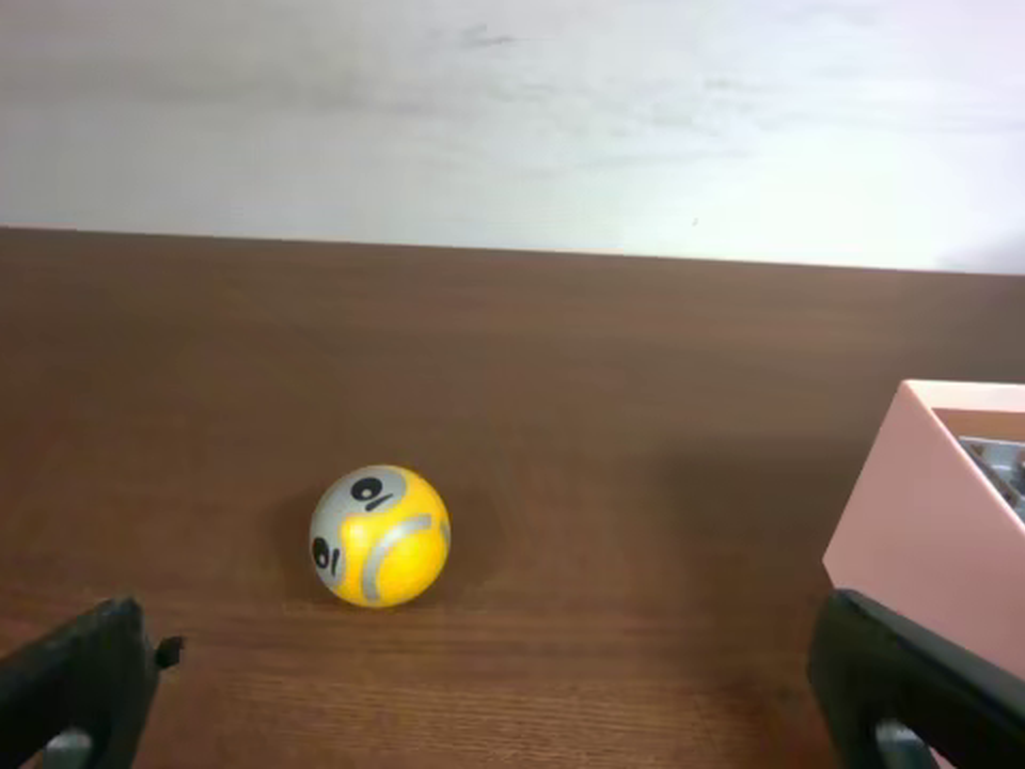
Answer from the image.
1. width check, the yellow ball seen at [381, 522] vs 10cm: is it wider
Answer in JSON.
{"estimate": false}
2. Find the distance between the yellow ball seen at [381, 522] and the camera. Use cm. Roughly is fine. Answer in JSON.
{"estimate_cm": 27}
